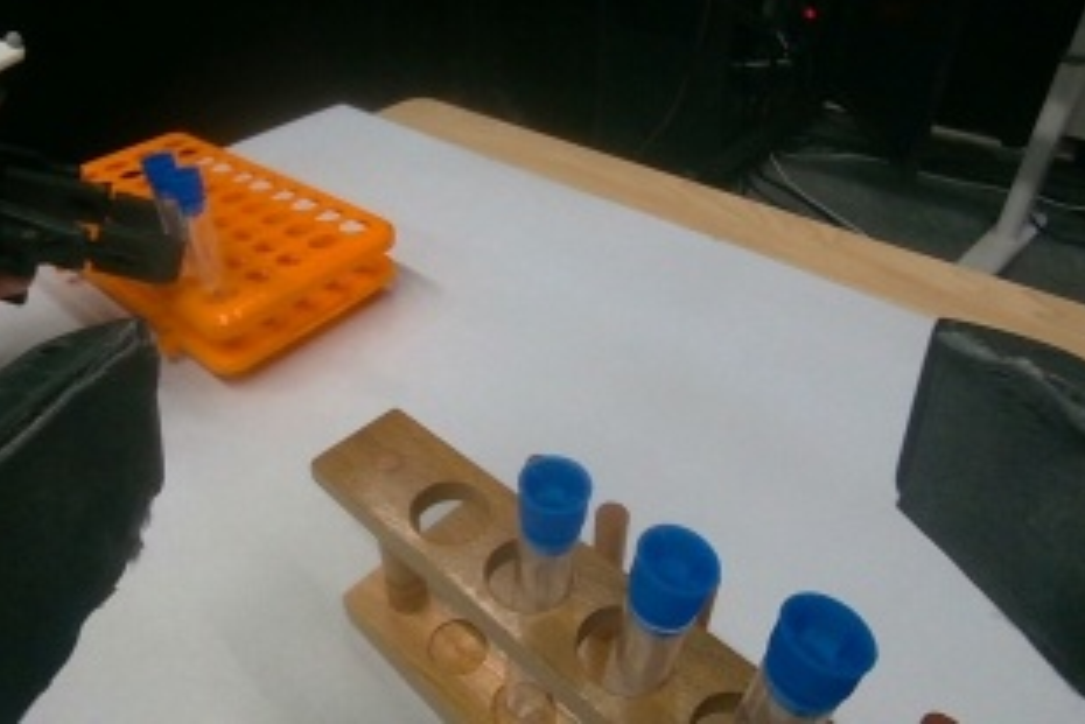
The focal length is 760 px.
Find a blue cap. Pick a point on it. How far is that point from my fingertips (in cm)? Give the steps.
Where the fingertips would meet: pixel (510, 347), depth ≈ 11.2 cm
Blue cap: pixel (677, 564), depth ≈ 15.4 cm
Ahead = object depth - fingertip depth = 15.4 - 11.2 = 4.2 cm
Right of the fingertips ≈ 3.7 cm
Down from the fingertips ≈ 4.7 cm
Straight-line distance = √(ahead² + right² + down²) = √(4.2² + 3.7² + 4.7²) = 7.3 cm
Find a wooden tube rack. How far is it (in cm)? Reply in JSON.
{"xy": [449, 648], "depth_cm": 25.5}
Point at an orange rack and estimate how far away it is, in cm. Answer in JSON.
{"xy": [306, 243], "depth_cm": 42.1}
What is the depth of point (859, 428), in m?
0.343
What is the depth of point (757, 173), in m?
1.903
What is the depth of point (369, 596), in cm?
27.3
